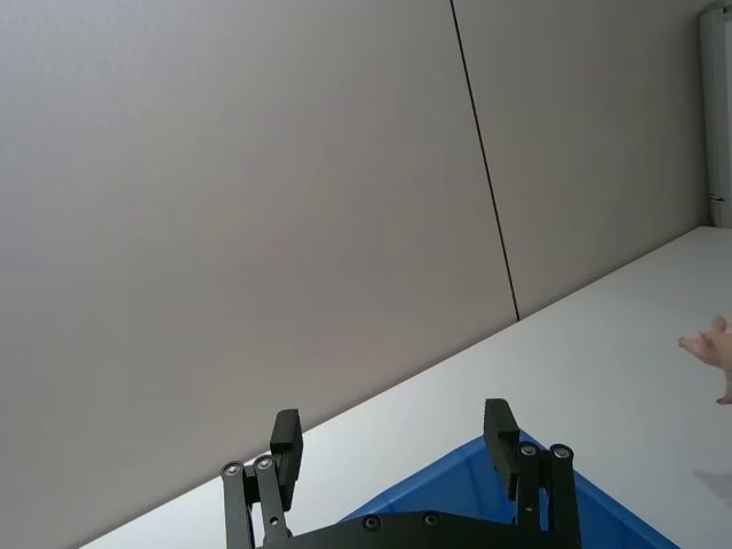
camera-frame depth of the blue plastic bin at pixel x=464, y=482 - 14.1 in
